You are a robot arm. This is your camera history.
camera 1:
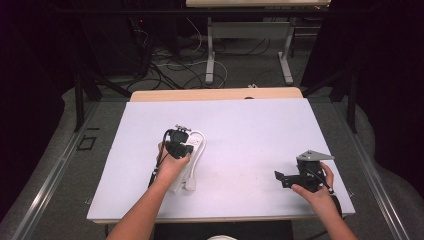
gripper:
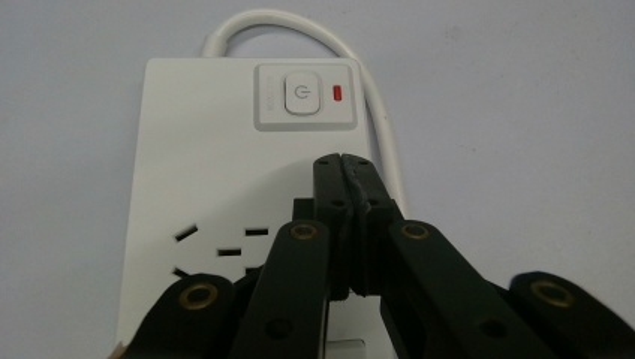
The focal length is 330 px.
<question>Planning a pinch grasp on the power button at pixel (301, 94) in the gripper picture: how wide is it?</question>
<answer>1.3 centimetres.</answer>
